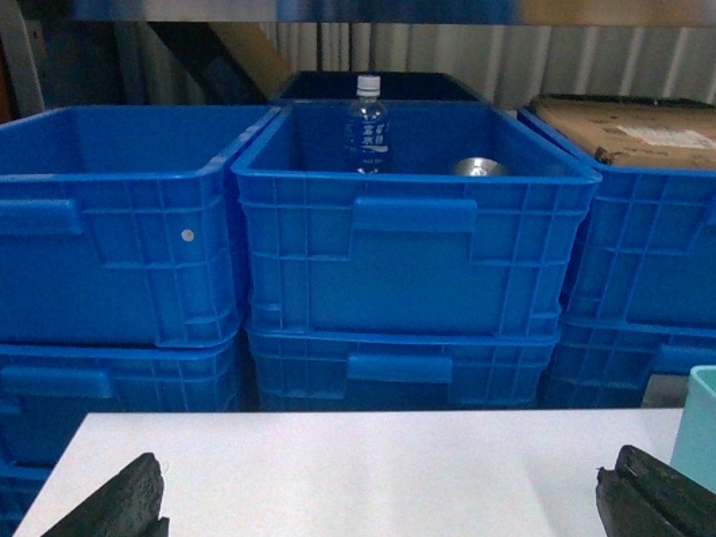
| depth of the blue box at (420, 250) | 19.2 inches |
| the blue box at (420, 250) L/R | right |
